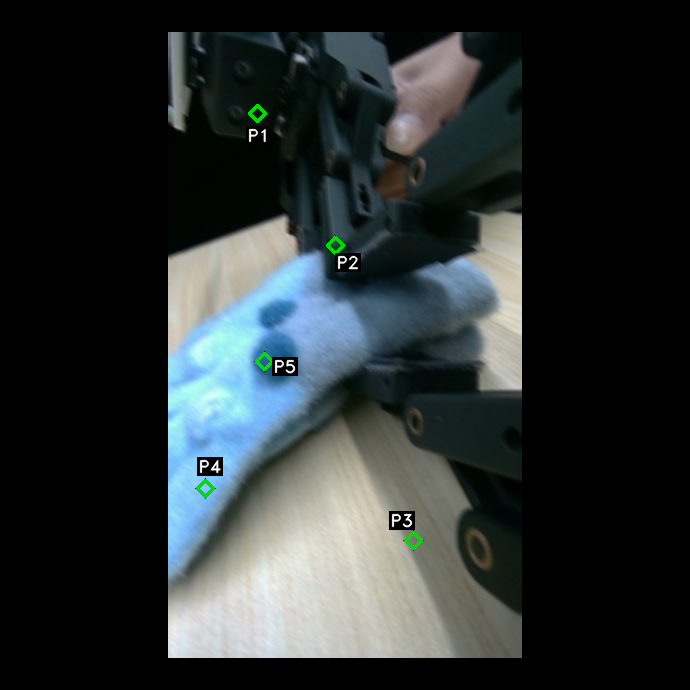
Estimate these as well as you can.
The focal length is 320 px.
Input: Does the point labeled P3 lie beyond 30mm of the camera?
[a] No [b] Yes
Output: b
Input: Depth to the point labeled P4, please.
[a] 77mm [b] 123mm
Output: a
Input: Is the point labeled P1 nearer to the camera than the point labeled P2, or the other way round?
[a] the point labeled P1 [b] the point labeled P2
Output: b
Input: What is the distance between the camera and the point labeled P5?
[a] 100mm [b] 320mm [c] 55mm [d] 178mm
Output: a
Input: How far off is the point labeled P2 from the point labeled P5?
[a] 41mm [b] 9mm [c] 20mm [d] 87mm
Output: a
